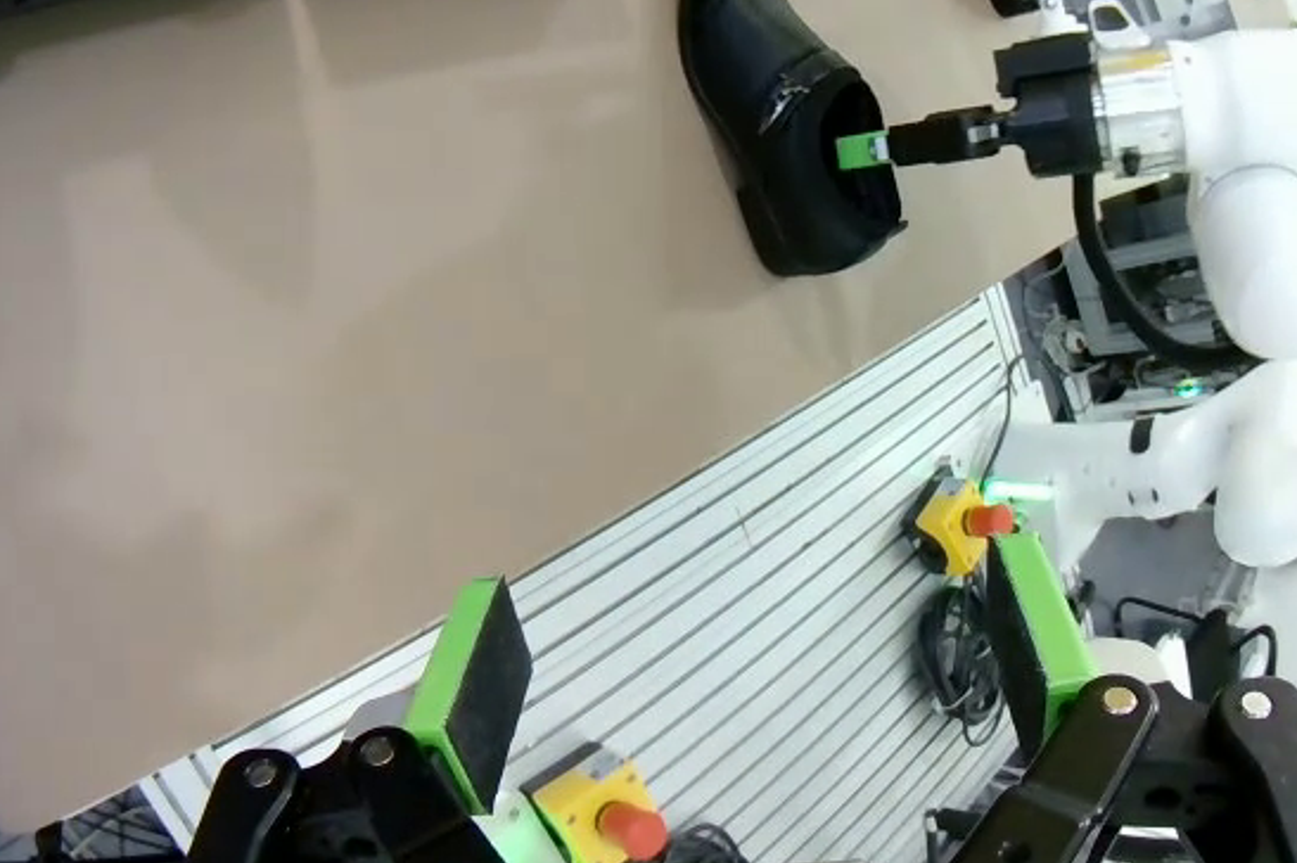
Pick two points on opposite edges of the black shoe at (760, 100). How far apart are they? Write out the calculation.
Physical size ~ 10.2 cm
Opposite edges: (711, 120), (848, 65)
Size in pixels = sqrt((848 - 711)**2 + (120 - 65)**2) = 148 px
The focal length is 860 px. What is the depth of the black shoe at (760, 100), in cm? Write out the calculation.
Distance from the camera = focal length * physical size / size in pixels = 860 * 10.2 / 148 = 59.3 cm
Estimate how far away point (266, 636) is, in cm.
35.6
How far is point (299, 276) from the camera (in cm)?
39.4
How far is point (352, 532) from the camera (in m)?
0.396
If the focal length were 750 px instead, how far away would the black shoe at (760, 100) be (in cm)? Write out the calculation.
Distance from the camera = focal length * physical size / size in pixels = 750 * 10.2 / 148 = 51.7 cm
